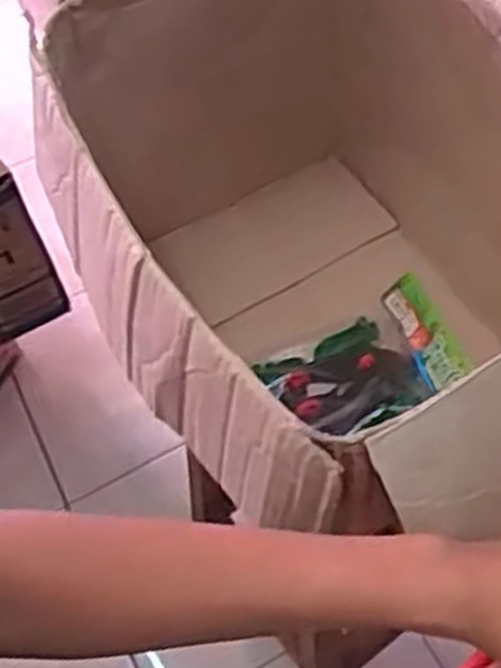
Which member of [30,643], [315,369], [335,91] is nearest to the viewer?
[30,643]

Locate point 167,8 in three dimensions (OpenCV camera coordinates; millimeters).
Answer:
(-70, -275, 754)

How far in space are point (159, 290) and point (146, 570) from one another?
0.19m

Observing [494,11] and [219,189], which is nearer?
[494,11]

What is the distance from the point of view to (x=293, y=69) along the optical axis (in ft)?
2.83

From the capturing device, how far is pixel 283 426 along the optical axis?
0.49 metres

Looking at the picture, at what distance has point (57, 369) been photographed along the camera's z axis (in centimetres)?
163.8

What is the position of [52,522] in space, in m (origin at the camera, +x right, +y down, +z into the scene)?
(-0.087, 0.084, 0.422)

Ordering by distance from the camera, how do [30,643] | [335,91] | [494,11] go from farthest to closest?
[335,91] > [494,11] > [30,643]

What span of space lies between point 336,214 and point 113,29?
31.0 cm

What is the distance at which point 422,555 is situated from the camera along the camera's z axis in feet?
1.50

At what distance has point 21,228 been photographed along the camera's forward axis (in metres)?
1.20

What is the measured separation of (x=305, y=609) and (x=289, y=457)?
3.71 inches

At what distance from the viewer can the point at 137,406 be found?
168.9 cm

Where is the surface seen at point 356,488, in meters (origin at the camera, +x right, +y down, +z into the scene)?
(0.059, 0.085, 0.494)

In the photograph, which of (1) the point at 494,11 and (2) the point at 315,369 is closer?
(1) the point at 494,11

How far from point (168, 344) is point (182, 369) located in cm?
1.9

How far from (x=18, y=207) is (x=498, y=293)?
24.64 inches

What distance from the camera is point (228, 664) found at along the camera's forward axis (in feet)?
4.45

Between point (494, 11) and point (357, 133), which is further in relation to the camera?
point (357, 133)

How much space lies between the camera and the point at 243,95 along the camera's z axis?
87.3 centimetres

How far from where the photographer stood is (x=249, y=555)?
0.44 metres

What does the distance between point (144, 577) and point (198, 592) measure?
0.085 feet
